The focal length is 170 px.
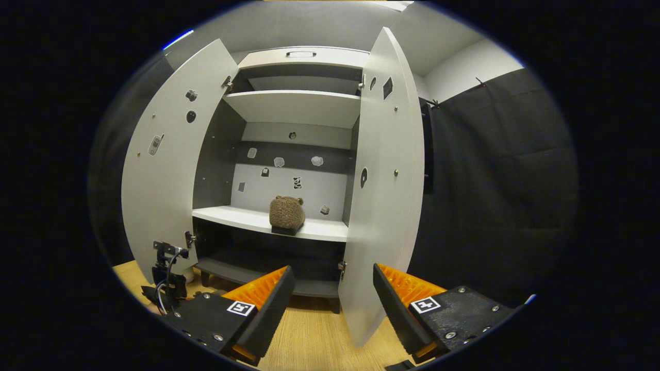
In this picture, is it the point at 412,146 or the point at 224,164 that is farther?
the point at 224,164

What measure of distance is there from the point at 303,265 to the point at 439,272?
795 mm

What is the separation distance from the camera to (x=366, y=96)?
0.353 meters

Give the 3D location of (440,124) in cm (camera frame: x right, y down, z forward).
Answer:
(79.1, -53.1, 89.9)

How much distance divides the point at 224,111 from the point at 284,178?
410 mm

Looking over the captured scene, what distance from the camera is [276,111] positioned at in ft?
1.812

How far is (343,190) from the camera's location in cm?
71.4

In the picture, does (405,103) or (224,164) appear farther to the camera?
(224,164)

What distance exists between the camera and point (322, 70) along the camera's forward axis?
1.511 ft

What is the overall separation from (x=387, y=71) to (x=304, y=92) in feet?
0.967

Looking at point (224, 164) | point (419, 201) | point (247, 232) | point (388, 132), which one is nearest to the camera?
point (419, 201)

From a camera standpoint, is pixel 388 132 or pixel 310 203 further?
pixel 310 203

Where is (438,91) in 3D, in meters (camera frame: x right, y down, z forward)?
(1.312, -1.351, 1.330)

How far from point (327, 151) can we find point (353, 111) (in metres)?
0.245

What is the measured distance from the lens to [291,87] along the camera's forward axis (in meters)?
0.587

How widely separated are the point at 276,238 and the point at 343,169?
455 mm

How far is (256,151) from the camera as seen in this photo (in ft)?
2.215

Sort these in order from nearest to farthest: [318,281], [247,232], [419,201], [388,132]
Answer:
[419,201]
[388,132]
[318,281]
[247,232]

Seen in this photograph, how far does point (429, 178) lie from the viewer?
180mm

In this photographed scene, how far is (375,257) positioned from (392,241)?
55 millimetres

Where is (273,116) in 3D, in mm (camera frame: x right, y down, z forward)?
(-237, -347, 595)

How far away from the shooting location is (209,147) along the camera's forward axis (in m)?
0.425

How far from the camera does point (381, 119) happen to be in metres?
0.246
